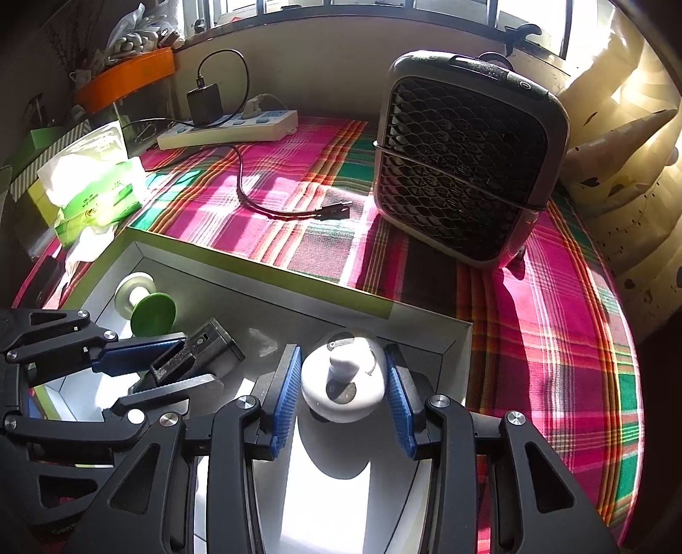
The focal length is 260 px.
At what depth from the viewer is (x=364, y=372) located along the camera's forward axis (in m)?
0.10

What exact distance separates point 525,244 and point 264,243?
0.737 ft

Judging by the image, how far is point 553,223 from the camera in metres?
0.22

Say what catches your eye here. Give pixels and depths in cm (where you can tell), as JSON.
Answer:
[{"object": "white power strip", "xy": [230, 127], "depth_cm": 30.0}, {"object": "grey fan heater", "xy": [464, 157], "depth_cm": 11.9}, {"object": "green tissue pack", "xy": [94, 188]}, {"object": "black cable", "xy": [272, 209]}, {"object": "stubby knob", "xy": [343, 375], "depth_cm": 9.9}]

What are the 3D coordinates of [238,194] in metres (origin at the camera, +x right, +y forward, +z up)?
(-0.096, 0.225, 0.086)

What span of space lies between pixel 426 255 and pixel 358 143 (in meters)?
0.21

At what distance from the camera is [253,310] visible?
5.83 inches

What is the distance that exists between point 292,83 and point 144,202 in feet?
1.14

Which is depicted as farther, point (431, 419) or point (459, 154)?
point (459, 154)

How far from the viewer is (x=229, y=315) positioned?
0.15m

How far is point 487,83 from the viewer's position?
0.08 m

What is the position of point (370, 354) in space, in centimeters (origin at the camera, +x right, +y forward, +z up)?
(1.3, 10.5, -2.8)

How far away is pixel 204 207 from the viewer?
213mm

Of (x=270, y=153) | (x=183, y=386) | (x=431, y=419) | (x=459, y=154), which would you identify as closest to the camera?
(x=431, y=419)

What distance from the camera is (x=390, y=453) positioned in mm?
102

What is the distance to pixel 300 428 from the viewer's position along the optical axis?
11.0cm

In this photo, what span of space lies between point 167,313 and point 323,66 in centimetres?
46.2

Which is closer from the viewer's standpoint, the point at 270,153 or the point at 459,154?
the point at 459,154
